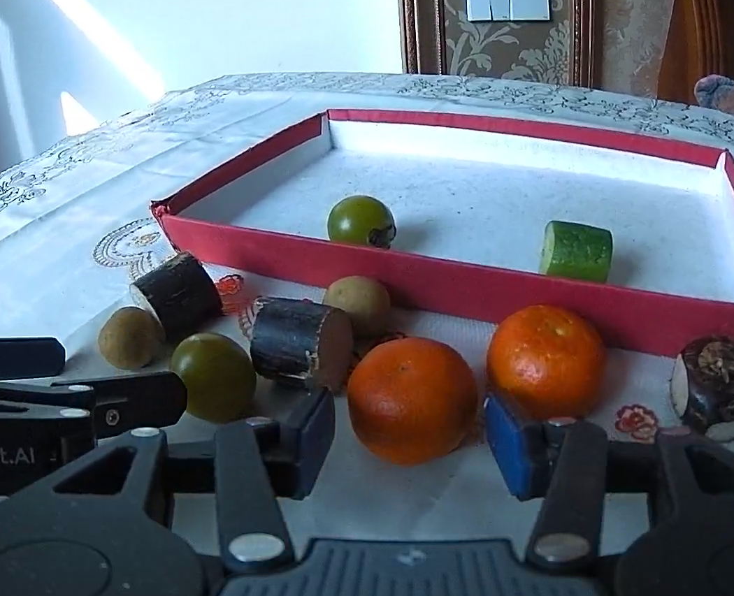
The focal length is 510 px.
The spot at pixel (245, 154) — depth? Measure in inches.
About 13.8 in from the camera.

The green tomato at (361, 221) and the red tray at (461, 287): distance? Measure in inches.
It's about 2.8 in.

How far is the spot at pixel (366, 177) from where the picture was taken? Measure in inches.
The camera is 14.6 in from the spot at pixel (366, 177).

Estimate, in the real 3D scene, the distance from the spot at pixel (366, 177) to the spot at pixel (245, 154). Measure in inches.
approx 3.5 in

